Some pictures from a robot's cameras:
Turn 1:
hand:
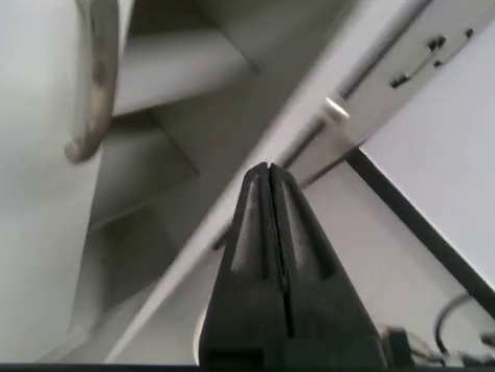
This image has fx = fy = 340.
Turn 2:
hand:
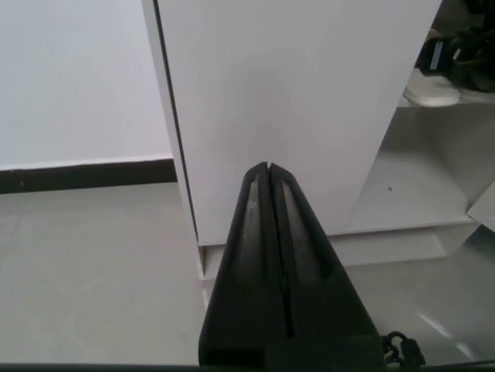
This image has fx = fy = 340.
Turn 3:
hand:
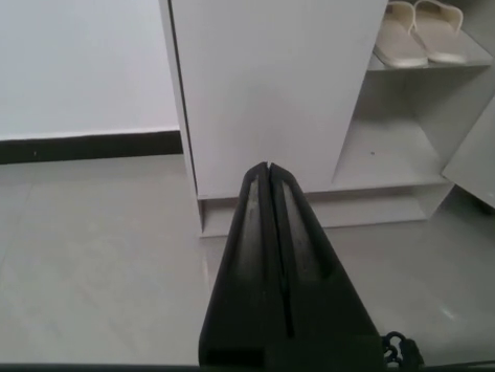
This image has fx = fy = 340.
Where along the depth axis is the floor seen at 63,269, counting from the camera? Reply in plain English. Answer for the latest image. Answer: 22.5 inches.
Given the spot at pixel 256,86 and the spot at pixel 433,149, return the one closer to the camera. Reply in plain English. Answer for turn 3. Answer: The spot at pixel 256,86.
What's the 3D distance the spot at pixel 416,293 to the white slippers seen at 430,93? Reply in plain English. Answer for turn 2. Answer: I'd say 13.4 inches.
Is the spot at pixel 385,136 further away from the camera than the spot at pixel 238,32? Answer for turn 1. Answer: yes
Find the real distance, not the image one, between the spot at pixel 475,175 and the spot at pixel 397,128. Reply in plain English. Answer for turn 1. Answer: About 10.8 inches apart.
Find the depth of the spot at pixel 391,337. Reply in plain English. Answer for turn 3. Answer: The depth is 20.5 inches.
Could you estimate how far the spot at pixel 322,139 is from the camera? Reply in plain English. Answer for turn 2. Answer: Maybe 13.4 inches.
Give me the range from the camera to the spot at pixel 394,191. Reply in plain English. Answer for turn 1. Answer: The depth is 47.2 inches.
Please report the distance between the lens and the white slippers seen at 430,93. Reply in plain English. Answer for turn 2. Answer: Looks like 14.7 inches.
